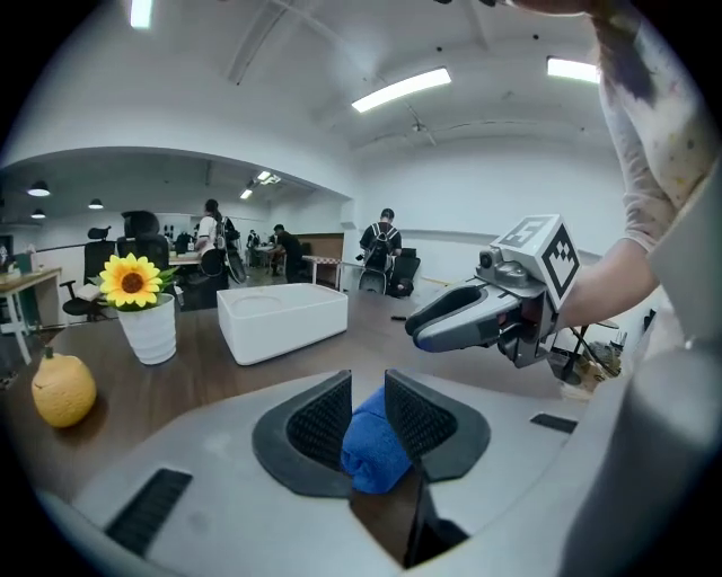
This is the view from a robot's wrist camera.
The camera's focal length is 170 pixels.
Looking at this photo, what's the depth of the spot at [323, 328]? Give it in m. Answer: 0.354 meters, roughly.
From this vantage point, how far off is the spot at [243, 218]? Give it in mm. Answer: About 4340 millimeters.
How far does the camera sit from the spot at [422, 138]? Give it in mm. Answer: The spot at [422, 138] sits about 2198 millimeters away.
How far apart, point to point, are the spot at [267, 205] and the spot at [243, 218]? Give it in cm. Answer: I'd say 89.1 centimeters.
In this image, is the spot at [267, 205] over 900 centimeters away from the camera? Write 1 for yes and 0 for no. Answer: 0
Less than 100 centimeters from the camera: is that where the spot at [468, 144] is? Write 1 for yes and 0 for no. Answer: 0
